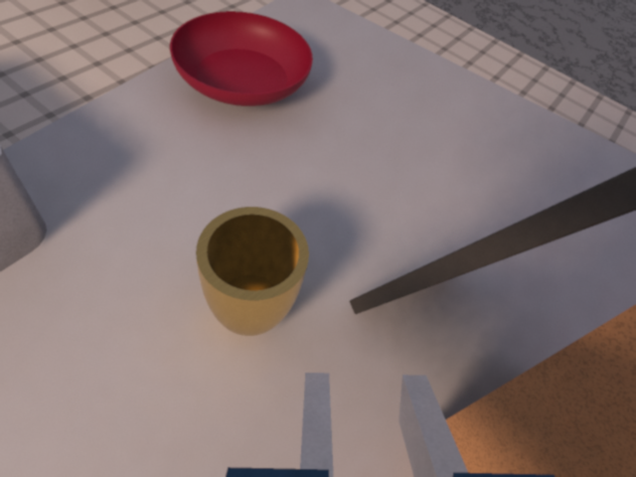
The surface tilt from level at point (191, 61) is 37 degrees.
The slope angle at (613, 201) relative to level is 90 degrees.
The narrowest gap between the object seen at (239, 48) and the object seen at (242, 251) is 0.110 m.
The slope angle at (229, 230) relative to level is 89 degrees.
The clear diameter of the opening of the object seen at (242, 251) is 0.039 m.
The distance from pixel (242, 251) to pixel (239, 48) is 0.198 m.
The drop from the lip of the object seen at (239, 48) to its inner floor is 0.021 m.
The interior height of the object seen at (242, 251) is 0.046 m.
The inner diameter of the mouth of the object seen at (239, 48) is 0.095 m.
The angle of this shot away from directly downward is 36 degrees.
